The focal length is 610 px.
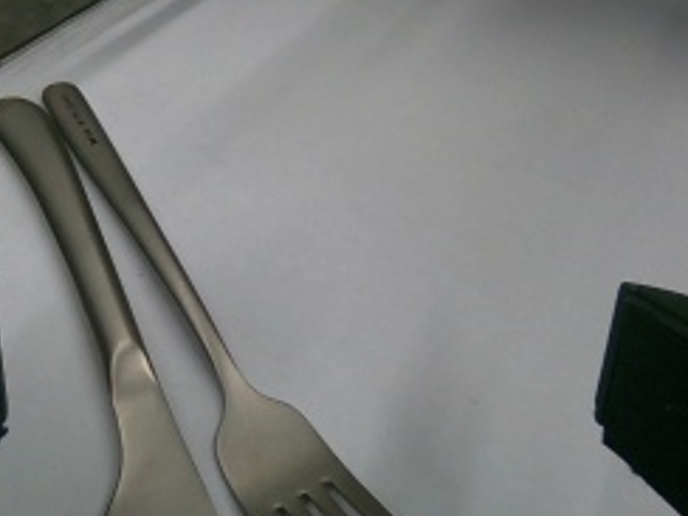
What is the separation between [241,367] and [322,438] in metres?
0.025

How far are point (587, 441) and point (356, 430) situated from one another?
5.5 cm

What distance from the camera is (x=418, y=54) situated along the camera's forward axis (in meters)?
0.254

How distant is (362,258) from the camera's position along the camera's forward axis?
0.176 metres

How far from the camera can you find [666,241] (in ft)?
0.679

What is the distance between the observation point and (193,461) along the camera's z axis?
127mm

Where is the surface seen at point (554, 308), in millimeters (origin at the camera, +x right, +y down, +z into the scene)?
(56, 14, 179)

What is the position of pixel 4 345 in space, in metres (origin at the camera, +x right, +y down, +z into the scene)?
(-0.080, 0.021, 0.134)

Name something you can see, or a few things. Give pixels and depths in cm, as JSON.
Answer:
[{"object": "metal knife", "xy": [105, 348], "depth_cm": 13.6}, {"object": "metal fork", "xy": [232, 390], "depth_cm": 13.9}]

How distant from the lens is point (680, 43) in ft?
0.984

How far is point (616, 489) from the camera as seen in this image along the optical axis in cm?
14.7

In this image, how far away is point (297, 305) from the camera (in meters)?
0.160

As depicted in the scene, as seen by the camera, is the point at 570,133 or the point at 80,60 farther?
the point at 570,133

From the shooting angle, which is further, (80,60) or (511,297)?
(80,60)

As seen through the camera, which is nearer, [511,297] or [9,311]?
[9,311]

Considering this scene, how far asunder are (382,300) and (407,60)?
0.122 metres

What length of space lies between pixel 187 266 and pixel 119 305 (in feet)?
0.077

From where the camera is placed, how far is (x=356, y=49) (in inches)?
9.80
